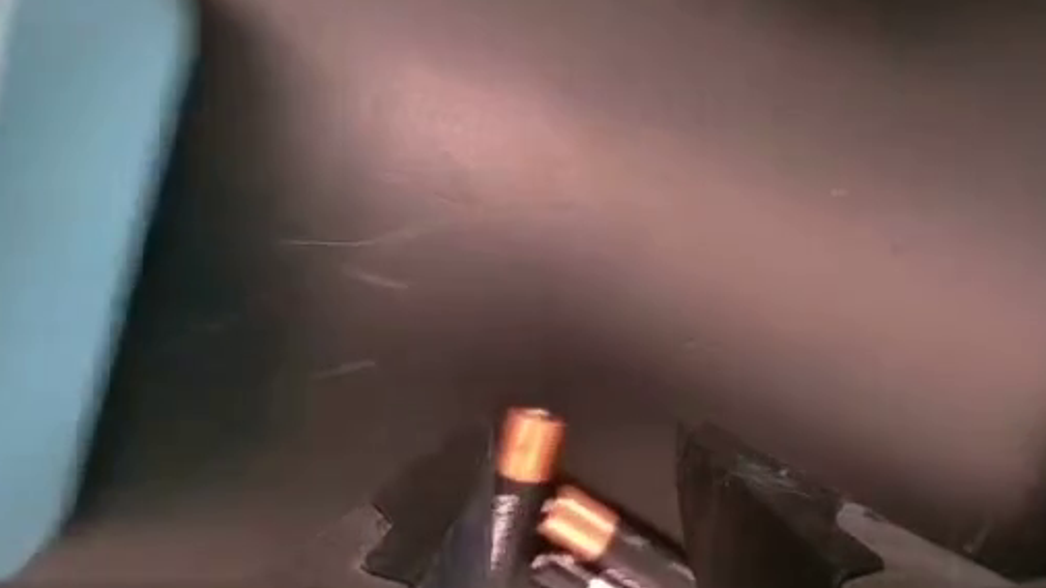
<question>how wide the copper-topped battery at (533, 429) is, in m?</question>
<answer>The real width of the copper-topped battery at (533, 429) is roughly 0.015 m.</answer>
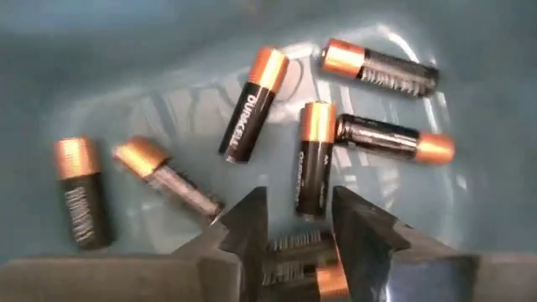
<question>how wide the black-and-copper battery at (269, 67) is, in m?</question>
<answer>The real width of the black-and-copper battery at (269, 67) is roughly 0.013 m.</answer>
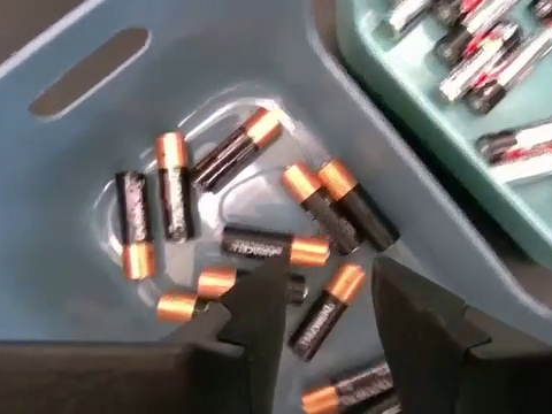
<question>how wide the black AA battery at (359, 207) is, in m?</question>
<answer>The real width of the black AA battery at (359, 207) is roughly 0.014 m.</answer>
